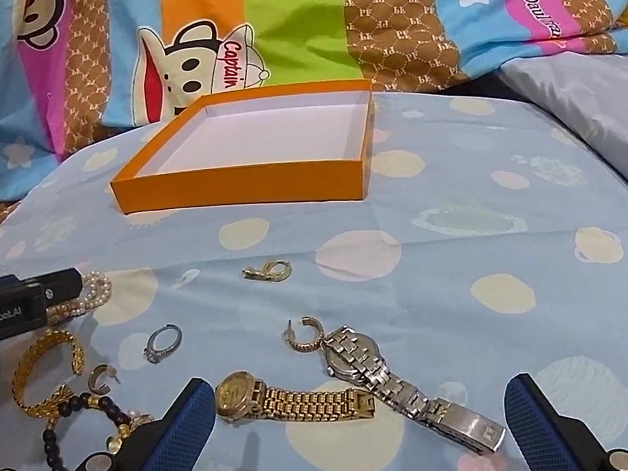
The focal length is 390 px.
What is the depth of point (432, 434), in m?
0.144
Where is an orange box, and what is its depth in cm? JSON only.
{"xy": [288, 141], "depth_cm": 34.6}
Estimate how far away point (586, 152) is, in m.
0.314
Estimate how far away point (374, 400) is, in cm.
15.7
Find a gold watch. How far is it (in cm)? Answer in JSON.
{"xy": [239, 395], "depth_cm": 15.2}
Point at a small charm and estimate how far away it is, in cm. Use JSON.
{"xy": [277, 268], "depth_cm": 21.9}
